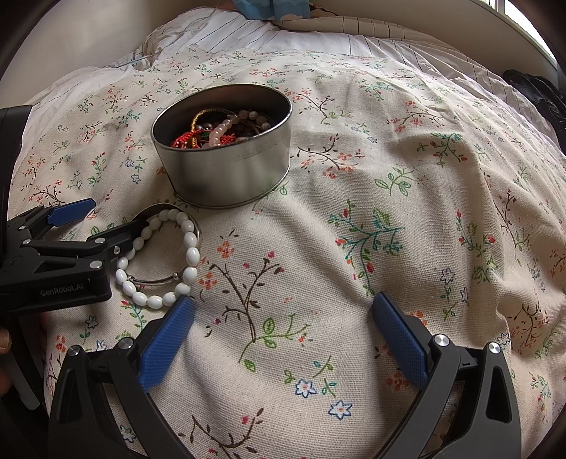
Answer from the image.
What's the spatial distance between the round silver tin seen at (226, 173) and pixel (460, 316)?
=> 15.4 cm
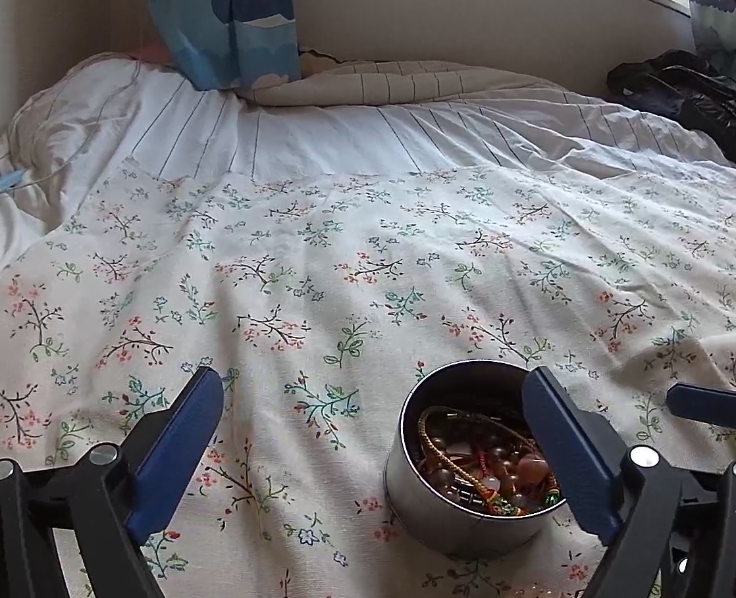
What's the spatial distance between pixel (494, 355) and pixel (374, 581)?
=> 16.8 cm
